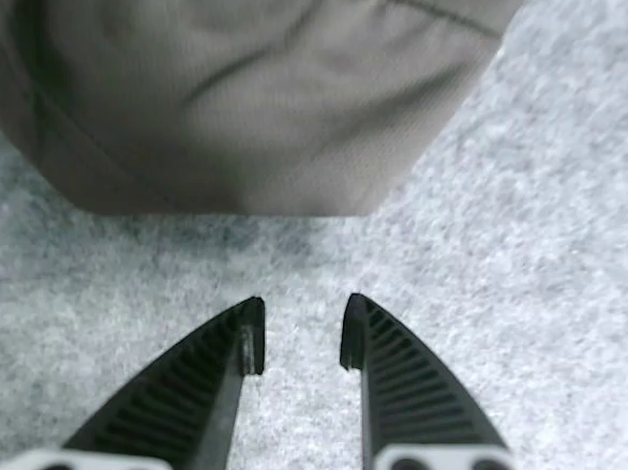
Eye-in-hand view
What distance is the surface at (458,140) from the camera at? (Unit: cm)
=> I'd estimate 13.8 cm.
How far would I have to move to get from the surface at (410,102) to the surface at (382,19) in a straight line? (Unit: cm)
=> Estimated: 2.3 cm.
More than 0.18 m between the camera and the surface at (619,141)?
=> no
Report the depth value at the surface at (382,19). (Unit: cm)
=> Around 13.1 cm.
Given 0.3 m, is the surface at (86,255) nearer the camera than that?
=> yes
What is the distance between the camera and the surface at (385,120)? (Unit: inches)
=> That's 5.4 in.
